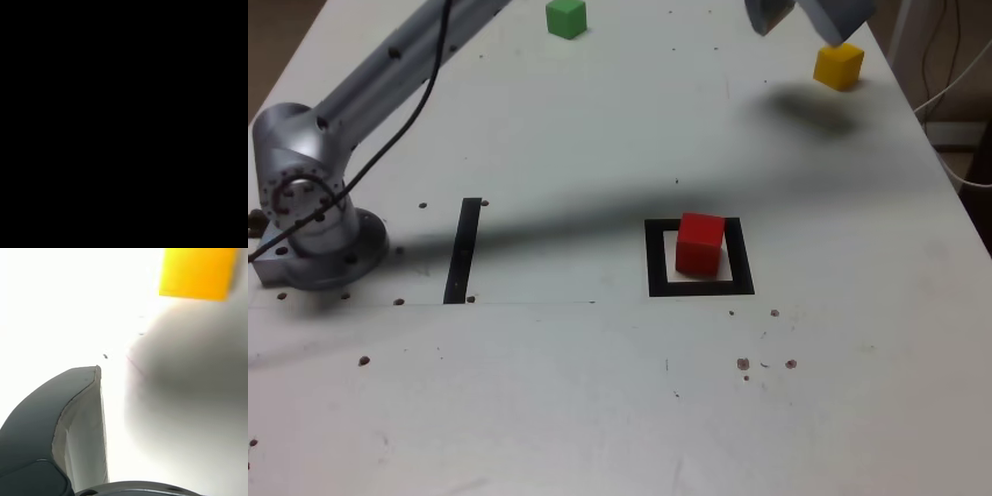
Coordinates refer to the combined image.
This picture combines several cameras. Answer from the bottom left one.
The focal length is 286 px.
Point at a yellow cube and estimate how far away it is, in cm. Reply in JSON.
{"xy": [201, 259], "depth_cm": 16.5}
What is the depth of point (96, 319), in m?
0.222
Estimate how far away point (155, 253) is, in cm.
19.8
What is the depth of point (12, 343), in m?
0.243
